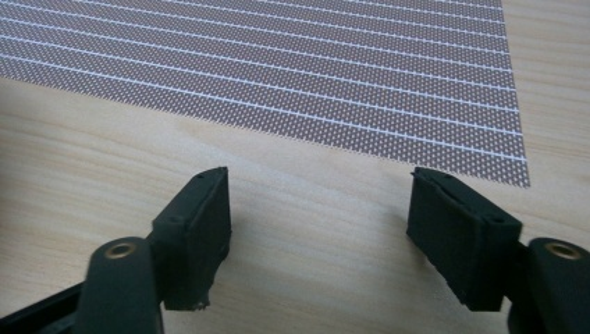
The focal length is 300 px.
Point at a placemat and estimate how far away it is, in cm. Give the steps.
Pixel: (376, 77)
Edges: (78, 93), (515, 93)
Span in the image = 515 - 78 = 437 px
True span ~ 20.3 cm
Distance from the camera = focal length * true span / span in the image = 300 * 20.3 / 437 = 13.9 cm
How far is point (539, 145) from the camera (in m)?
0.12
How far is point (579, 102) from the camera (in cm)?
13.4
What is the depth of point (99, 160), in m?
0.12
